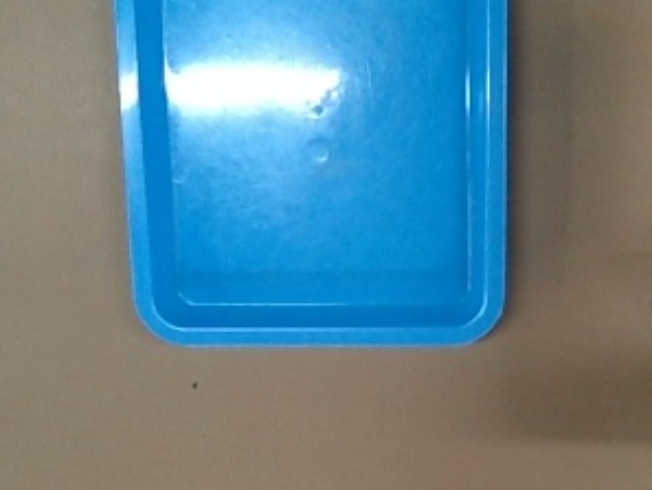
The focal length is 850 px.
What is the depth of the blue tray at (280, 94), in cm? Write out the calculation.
Real size ~ 26.1 cm
Endpoints: (121, 94), (503, 94)
Size in the image = 503 - 121 = 382 px
Distance = focal length * real size / size in the image = 850 * 26.1 / 382 = 58.1 cm
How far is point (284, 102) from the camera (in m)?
0.606
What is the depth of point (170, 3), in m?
0.594
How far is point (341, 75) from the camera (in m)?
0.601
